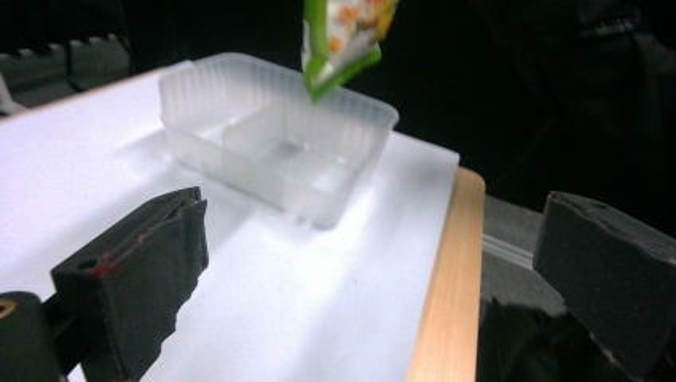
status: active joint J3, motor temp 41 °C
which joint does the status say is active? the active joint is J3.
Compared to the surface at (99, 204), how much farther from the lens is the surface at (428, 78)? 28.4 in
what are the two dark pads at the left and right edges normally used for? they're used for gripping and holding things.
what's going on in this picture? a colourful green packet hangs above a see-through plastic container with compartments on a white table, with two dark gripper fingers at the sides of the view.
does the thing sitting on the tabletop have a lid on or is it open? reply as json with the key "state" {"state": "open"}
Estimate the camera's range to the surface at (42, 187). 12.8 in
